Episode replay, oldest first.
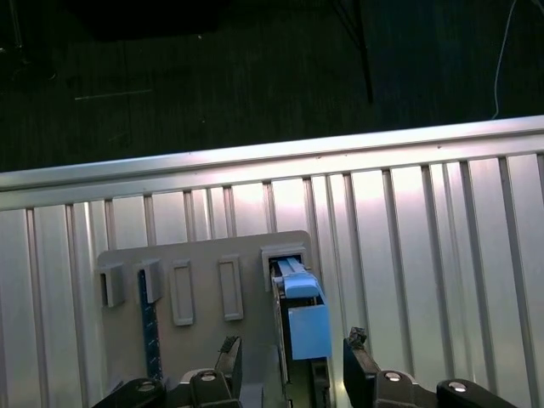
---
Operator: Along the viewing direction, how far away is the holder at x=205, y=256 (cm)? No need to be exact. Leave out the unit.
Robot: 32
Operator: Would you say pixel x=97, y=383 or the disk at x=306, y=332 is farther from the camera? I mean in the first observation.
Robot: pixel x=97, y=383
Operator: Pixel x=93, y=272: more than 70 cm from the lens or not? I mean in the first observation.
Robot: Nope.
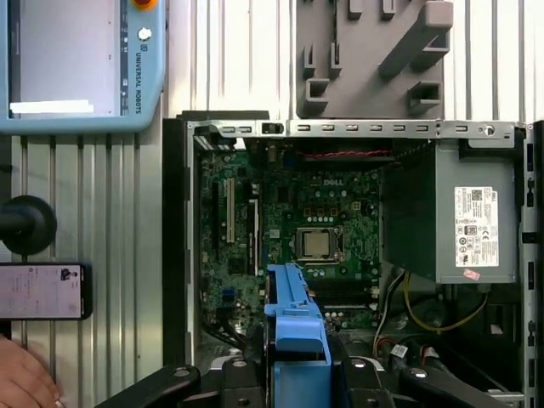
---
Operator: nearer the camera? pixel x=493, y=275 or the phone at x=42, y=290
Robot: pixel x=493, y=275
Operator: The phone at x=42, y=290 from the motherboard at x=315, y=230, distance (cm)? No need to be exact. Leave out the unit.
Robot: 38
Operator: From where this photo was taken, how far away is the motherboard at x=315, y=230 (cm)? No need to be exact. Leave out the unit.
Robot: 46
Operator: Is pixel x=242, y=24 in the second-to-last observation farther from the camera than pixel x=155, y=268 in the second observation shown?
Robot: Yep.
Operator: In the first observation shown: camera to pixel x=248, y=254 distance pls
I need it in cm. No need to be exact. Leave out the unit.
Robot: 32
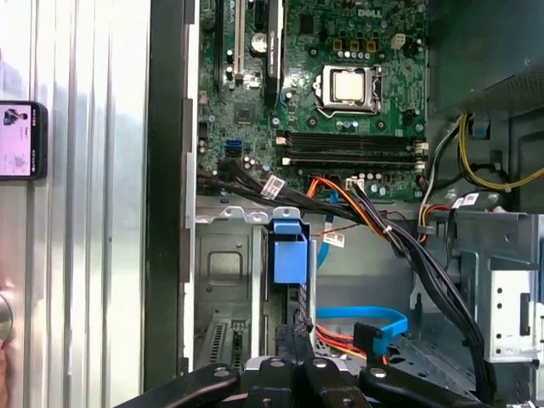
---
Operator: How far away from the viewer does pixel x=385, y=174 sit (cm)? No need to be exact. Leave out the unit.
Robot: 36
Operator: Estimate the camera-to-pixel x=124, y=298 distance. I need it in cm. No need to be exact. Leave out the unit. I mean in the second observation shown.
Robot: 47
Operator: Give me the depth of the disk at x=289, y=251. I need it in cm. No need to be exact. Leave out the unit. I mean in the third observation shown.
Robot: 21
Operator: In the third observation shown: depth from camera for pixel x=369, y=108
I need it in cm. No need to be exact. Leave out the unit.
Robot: 36
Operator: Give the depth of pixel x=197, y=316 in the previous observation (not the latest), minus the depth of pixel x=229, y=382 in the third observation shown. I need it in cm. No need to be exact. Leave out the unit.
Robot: 26
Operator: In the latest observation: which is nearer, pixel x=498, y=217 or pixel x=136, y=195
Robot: pixel x=498, y=217
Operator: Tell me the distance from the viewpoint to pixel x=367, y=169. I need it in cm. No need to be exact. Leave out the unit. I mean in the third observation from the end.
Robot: 34
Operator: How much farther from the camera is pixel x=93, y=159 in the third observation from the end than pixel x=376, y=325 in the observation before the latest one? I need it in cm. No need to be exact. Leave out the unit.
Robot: 69
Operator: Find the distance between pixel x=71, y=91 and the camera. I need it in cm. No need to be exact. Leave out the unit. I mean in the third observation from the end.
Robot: 116
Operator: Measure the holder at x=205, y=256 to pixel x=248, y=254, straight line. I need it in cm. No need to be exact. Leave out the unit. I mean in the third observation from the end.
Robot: 4
